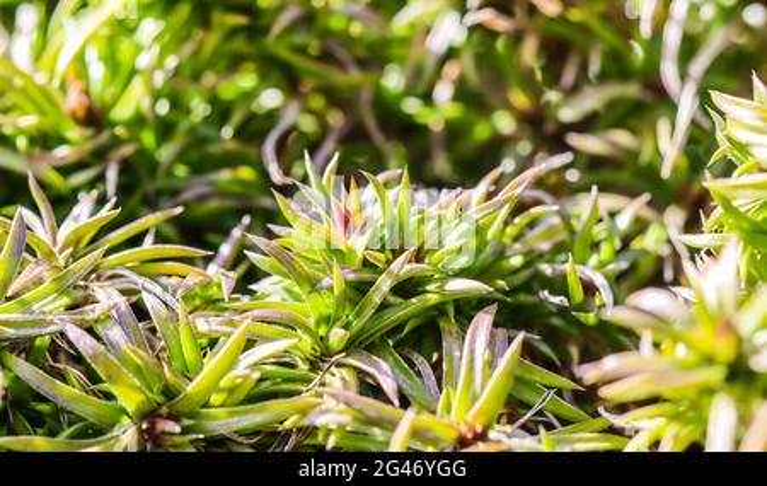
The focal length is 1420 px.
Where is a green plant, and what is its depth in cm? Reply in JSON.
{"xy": [461, 401], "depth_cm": 13.2}
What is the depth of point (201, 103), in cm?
19.2
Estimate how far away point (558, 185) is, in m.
0.187
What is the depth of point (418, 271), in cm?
14.3
